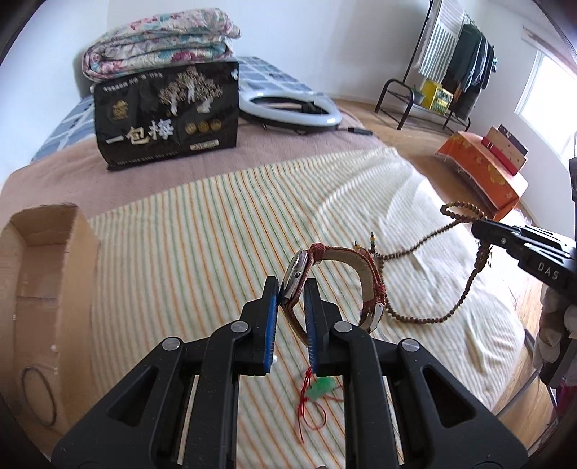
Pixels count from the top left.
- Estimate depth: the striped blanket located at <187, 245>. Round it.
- approximately 22 cm
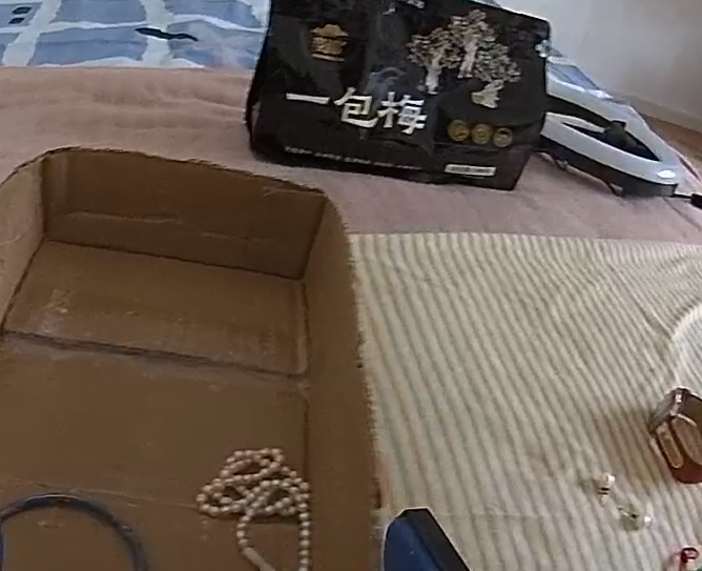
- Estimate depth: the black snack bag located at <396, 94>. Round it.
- approximately 48 cm
